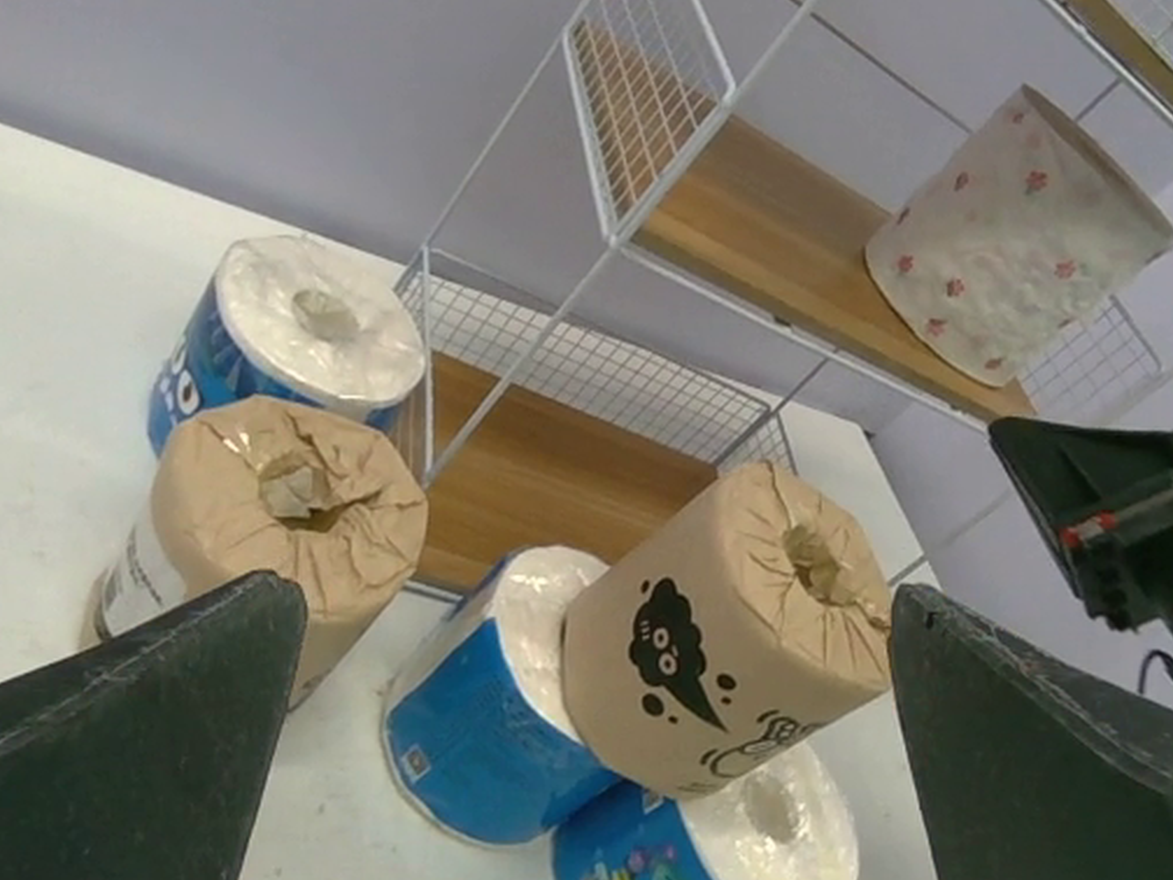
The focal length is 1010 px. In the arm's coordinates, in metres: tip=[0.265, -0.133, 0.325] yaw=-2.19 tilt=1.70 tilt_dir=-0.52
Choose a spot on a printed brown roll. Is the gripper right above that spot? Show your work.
Printed brown roll: pixel (729, 629)
Going straight down, the gripper lands: below the picture
Offset right in the picture ≈ 0.132 m
Offset up in the picture ≈ 0.138 m
Picture right, in the arm's axes = (cos(yaw), sin(yaw)) = (cos(-2.19), sin(-2.19)) = (-0.580, -0.814)
Picture up, in the arm's axes = (-sin(yaw), cos(yaw)) = (0.814, -0.580)
Move = offset right · picture right + offset up · picture up = 0.132 · (-0.580, -0.814) + 0.138 · (0.814, -0.580) = (0.036, -0.187) m
Target = tip + move = (0.265, -0.133) + (0.036, -0.187) = (0.301, -0.320) m
Distance to move = √(0.036² + (-0.187)²) = 0.190 m
Lined up (within 0.02 m)? 0.190 ≥ 0.02, so no
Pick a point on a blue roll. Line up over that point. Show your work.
Blue roll: pixel (496, 769)
Going straight down, the gripper lands: below the picture
Offset right in the picture ≈ 0.119 m
Offset up in the picture ≈ 0.148 m
Picture right, in the arm's axes = (cos(yaw), sin(yaw)) = (cos(-2.19), sin(-2.19)) = (-0.580, -0.814)
Picture up, in the arm's axes = (-sin(yaw), cos(yaw)) = (0.814, -0.580)
Move = offset right · picture right + offset up · picture up = 0.119 · (-0.580, -0.814) + 0.148 · (0.814, -0.580) = (0.051, -0.183) m
Target = tip + move = (0.265, -0.133) + (0.051, -0.183) = (0.316, -0.316) m
Distance to move = √(0.051² + (-0.183)²) = 0.190 m
Lined up already (within 0.02 m)? 0.190 ≥ 0.02, so no
